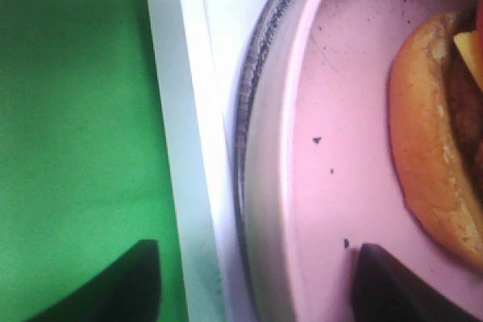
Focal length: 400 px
If the image were rotated a full 360 degrees, which side would the burger be on, left or right?
Right

Trimming one side off the image so that the burger is cut out, which side goes, the left or right?
Right

